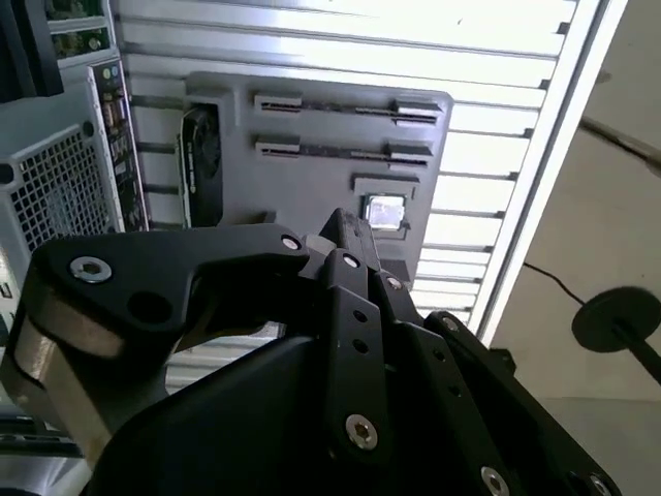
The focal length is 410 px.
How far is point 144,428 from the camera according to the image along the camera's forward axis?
0.183ft

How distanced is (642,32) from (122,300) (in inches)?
54.15

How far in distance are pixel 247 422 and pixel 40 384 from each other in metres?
0.038

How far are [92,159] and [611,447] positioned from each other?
6.875 ft

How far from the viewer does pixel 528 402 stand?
0.094 metres

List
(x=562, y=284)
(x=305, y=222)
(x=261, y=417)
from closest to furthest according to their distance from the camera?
(x=261, y=417), (x=305, y=222), (x=562, y=284)

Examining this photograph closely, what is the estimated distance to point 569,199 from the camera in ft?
4.137

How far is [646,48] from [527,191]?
1018 mm

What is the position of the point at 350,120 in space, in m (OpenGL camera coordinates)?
(0.018, 0.104, -0.336)

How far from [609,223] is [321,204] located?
1305 mm

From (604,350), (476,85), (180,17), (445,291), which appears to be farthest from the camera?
(604,350)

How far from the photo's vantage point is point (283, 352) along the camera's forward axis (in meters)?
0.081

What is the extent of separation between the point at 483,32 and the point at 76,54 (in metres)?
0.286

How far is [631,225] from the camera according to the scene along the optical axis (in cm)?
131.3

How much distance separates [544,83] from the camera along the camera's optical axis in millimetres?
330

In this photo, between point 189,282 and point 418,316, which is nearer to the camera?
point 189,282

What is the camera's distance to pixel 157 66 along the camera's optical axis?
0.320 meters

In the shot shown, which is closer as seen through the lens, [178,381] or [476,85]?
[476,85]

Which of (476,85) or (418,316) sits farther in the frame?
(476,85)

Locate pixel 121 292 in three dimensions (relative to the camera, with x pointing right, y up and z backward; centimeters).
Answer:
(-3.5, -0.8, -6.8)

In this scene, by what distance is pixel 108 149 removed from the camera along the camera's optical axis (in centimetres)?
30.3

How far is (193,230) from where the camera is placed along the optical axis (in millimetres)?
94

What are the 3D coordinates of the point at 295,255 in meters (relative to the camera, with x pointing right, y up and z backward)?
(-0.009, -0.002, -0.107)
